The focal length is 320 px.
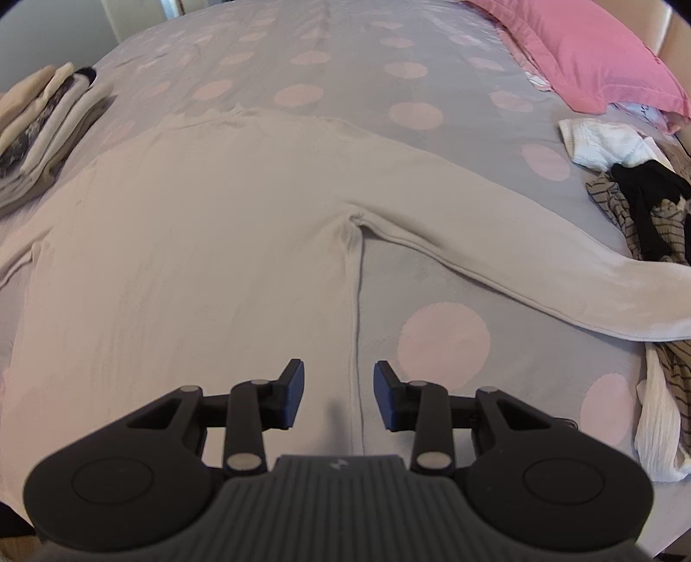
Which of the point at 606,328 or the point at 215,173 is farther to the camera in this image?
the point at 215,173

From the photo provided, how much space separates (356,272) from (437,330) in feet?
0.263

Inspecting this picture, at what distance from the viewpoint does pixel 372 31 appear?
547mm

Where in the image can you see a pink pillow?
[605,56]

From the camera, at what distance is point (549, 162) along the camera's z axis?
33.0 centimetres

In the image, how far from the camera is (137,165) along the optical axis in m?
0.365

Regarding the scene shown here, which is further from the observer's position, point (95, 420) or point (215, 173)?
point (215, 173)

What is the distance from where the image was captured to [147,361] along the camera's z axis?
0.780 feet

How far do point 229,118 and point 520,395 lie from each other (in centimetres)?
47.7

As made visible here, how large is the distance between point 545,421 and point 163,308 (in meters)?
0.288

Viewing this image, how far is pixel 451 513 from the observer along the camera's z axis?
0.042 meters

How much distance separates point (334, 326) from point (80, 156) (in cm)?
57.8

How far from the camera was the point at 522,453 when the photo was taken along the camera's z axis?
54 mm

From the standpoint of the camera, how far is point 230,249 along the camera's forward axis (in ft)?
0.935

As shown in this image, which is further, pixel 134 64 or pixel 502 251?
pixel 134 64

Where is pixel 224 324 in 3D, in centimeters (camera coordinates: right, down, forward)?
(-9.6, 2.7, 25.0)

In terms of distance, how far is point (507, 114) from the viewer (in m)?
0.378

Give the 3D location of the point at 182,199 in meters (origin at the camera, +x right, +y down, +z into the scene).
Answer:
(-0.179, -0.103, 0.322)
